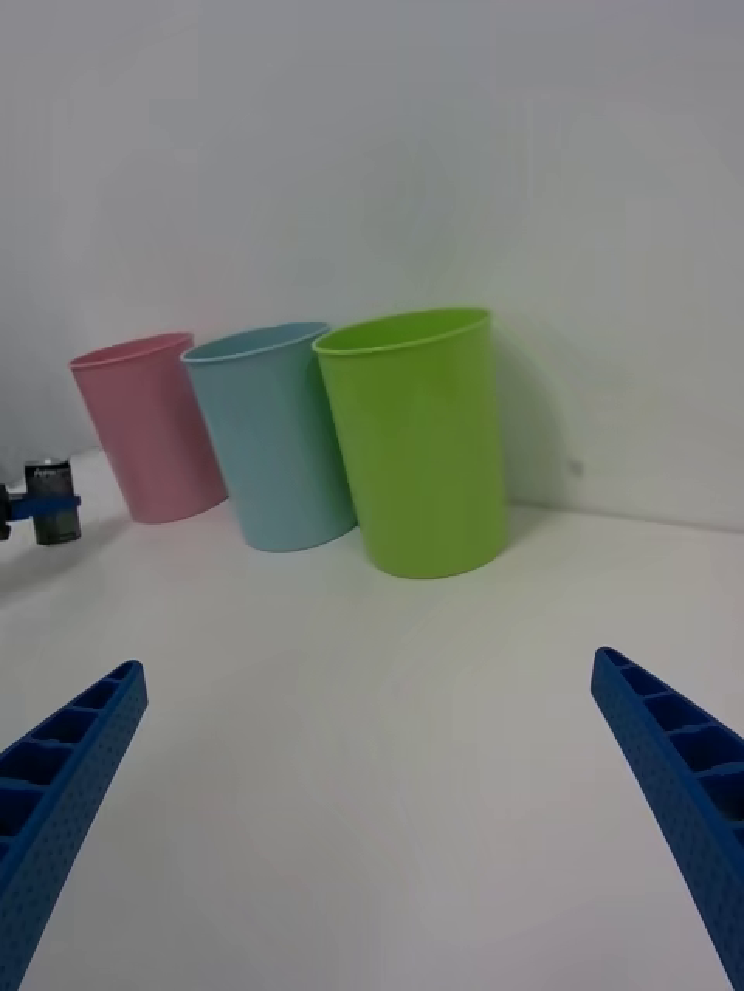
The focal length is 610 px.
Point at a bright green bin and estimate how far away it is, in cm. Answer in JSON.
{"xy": [417, 421], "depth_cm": 48.0}
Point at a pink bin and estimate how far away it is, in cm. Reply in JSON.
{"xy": [148, 418], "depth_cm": 72.7}
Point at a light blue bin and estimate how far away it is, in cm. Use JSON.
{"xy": [267, 414], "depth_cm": 57.7}
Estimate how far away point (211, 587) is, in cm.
62.0
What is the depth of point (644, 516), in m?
0.560
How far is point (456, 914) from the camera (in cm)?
29.6
